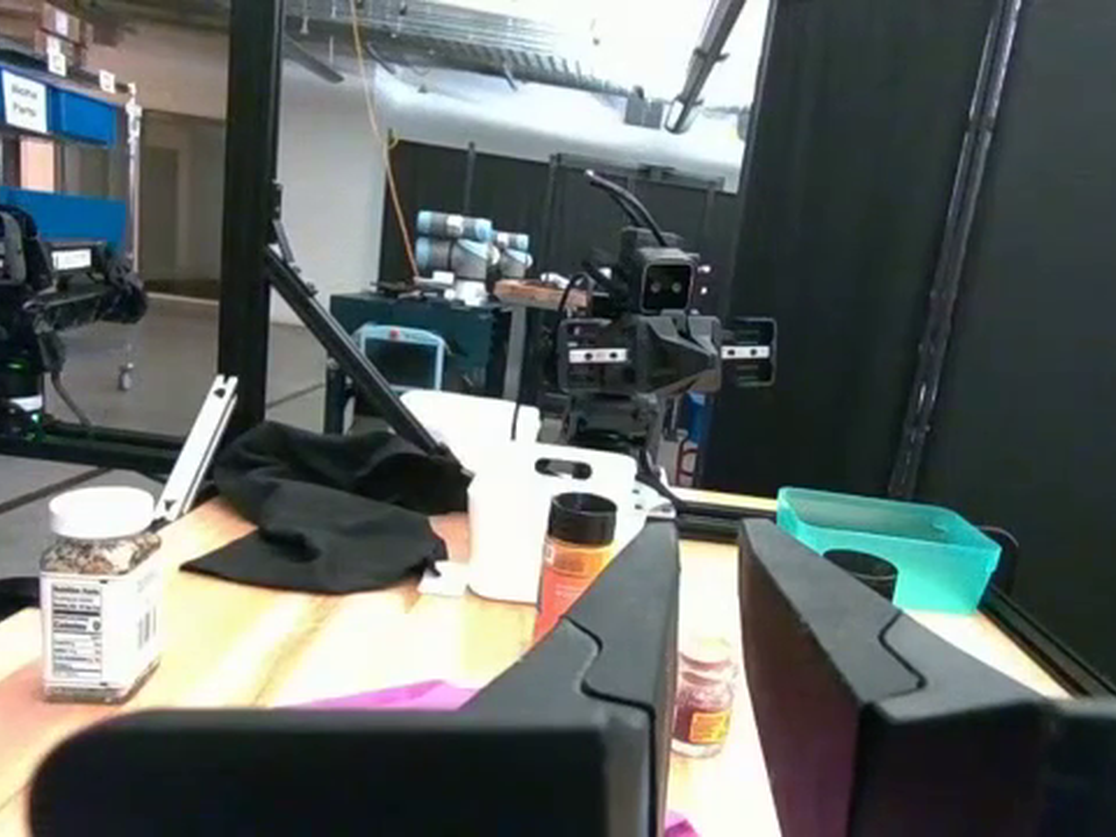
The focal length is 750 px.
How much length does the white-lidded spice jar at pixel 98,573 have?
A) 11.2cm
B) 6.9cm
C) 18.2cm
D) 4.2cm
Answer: A)
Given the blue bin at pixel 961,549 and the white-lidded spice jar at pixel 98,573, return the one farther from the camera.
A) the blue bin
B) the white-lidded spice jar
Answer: A)
